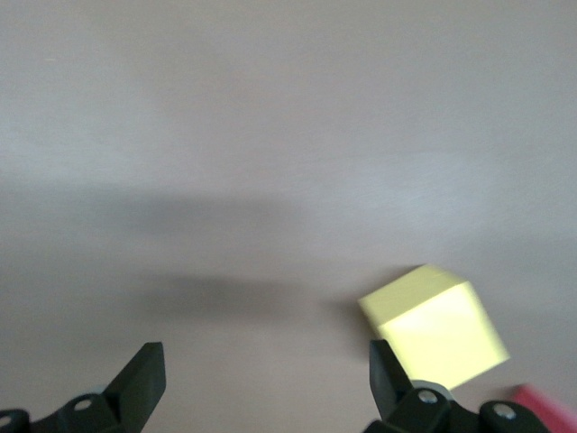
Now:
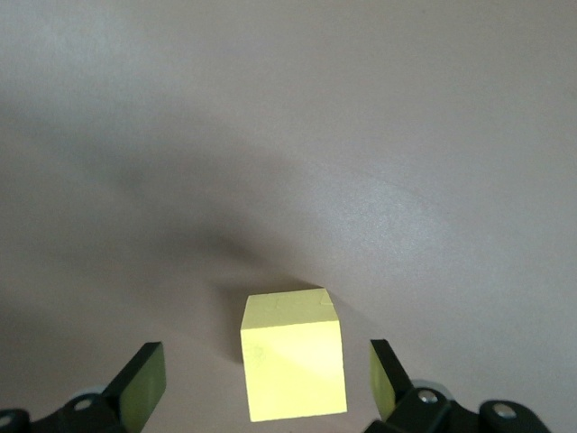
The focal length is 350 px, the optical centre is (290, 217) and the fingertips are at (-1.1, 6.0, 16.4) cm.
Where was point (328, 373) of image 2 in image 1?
[469, 332]
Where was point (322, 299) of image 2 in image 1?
[430, 273]
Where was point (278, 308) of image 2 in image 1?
[396, 297]
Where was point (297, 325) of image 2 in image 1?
[424, 302]
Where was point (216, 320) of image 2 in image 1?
[342, 331]
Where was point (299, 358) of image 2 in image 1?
[441, 329]
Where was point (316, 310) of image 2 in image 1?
[432, 284]
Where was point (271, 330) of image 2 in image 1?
[404, 316]
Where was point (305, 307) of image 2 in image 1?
[419, 286]
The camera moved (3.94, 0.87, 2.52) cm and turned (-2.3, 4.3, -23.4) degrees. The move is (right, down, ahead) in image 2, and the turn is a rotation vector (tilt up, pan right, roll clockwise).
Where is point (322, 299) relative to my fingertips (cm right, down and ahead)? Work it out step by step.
In image 1: (430, 273)
Lens distortion: small
With the camera's turn undone = (430, 273) rotated by (2.3, -4.3, 23.4) degrees = (370, 302)
Shift in x = 370 - 322 = 48 px
Pixels from centre = 370 - 290 = 80 px
Depth = (focal length · move right - pixels from centre · move ahead) / shift = (350 · 3.94 - 80 · 2.52) / 48 = (1379 - 201.6) / 48 = 1177.4 / 48 = 24.5 cm
Right of the camera = (x - centre x) · depth / focal length = (322 - 290) · 24.5 / 350 = 2.2 cm
Down from the camera = (y - centre y) · depth / focal length = (299 - 217) · 24.5 / 350 = 5.7 cm
From the fingertips = (right, down, depth) - fingertips = (2.2, 5.7, 24.5) - (-1.1, 6.0, 16.4) = (3.3, -0.3, 8.1) cm
Between the fingers? no
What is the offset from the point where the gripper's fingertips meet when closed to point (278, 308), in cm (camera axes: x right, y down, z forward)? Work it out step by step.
In image 1: (396, 297)
Lens distortion: small
With the camera's turn undone = (396, 297) rotated by (2.3, -4.3, 23.4) degrees = (331, 311)
Shift in x = 331 - 278 = 53 px
Pixels from centre = 331 - 290 = 41 px
Depth = (focal length · move right - pixels from centre · move ahead) / shift = (350 · 3.94 - 41 · 2.52) / 53 = (1379 - 103.32) / 53 = 1275.68 / 53 = 24.1 cm
Right of the camera = (x - centre x) · depth / focal length = (278 - 290) · 24.1 / 350 = -0.8 cm
Down from the camera = (y - centre y) · depth / focal length = (308 - 217) · 24.1 / 350 = 6.3 cm
From the fingertips = (right, down, depth) - fingertips = (-0.8, 6.3, 24.1) - (-1.1, 6.0, 16.4) = (0.3, 0.3, 7.7) cm
Between the fingers? no
